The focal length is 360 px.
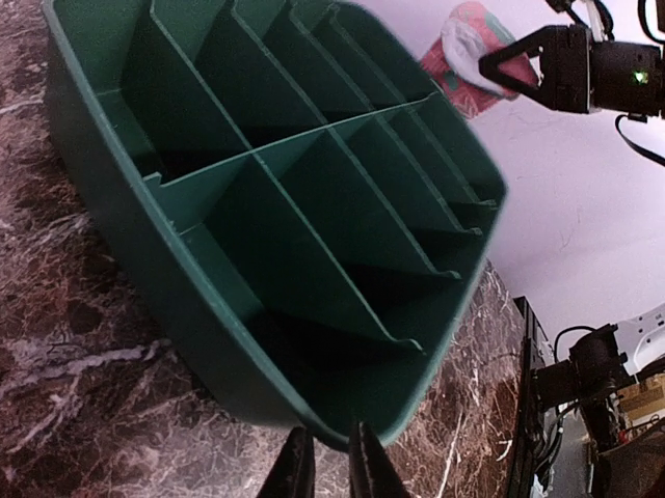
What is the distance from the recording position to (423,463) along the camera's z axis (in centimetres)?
23.3

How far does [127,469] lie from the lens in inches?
4.54

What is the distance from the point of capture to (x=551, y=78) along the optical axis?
0.665 ft

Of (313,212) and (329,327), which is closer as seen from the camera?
(329,327)

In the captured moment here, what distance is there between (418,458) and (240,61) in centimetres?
30.3

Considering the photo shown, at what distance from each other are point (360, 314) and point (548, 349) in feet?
1.967

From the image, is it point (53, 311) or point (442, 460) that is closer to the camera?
point (53, 311)

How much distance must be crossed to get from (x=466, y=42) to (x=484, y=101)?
0.183ft

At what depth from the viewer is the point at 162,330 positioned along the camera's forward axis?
0.158 metres

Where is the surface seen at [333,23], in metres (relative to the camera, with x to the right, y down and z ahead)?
(0.008, -0.189, 0.255)

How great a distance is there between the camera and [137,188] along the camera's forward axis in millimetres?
94

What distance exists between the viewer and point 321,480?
0.572 feet

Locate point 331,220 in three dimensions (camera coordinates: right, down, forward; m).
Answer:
(0.005, -0.018, 0.212)

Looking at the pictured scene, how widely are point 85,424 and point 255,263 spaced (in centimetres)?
11.6

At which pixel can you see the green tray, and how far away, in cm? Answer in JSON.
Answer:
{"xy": [313, 259], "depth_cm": 16.0}

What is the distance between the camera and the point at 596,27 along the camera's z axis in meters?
0.168

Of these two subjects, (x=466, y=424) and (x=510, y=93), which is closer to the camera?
(x=510, y=93)

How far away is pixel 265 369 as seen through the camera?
9.8cm
